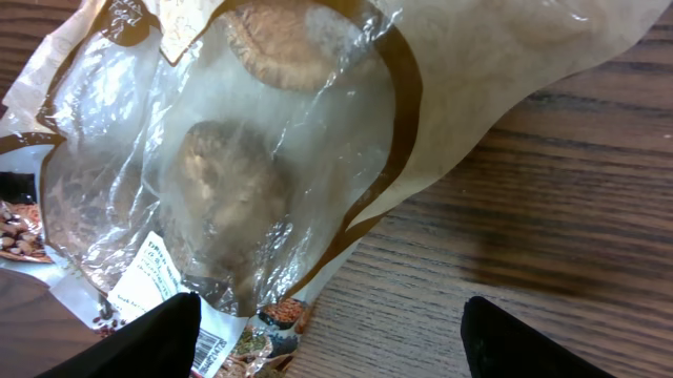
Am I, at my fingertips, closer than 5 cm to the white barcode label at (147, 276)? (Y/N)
N
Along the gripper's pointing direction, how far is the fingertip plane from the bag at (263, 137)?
Looking down the gripper's axis, the fingertips are behind the bag at (263, 137) by 2.4 cm.
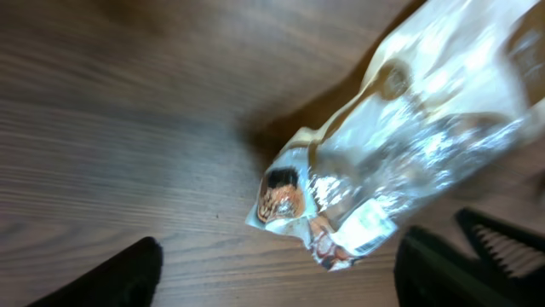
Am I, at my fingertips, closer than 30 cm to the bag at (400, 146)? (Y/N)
Y
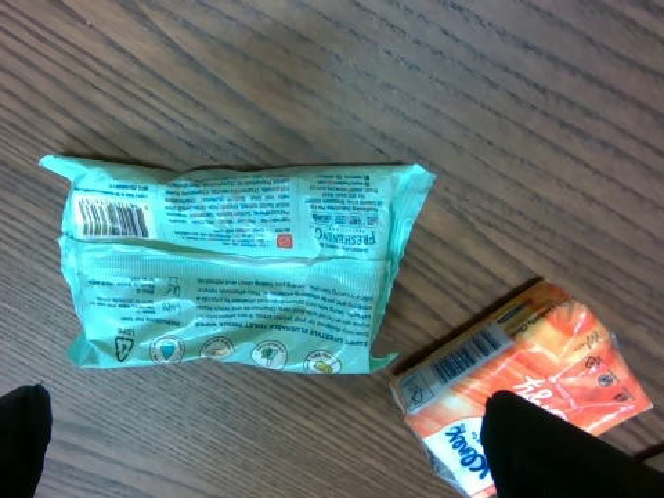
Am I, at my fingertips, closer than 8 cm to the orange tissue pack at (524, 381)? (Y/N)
N
